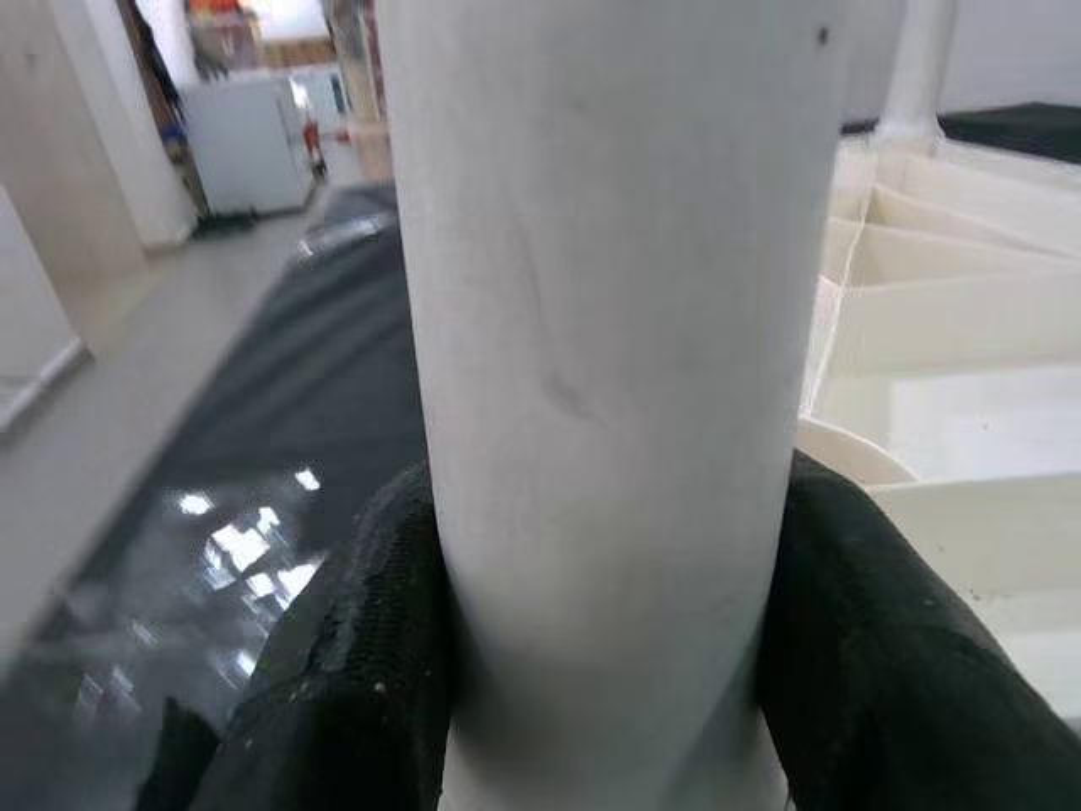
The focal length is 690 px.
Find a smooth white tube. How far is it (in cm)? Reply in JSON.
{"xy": [613, 164], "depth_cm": 5.2}
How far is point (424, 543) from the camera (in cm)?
7.1
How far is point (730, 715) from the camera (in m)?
0.073
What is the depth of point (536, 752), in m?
0.074
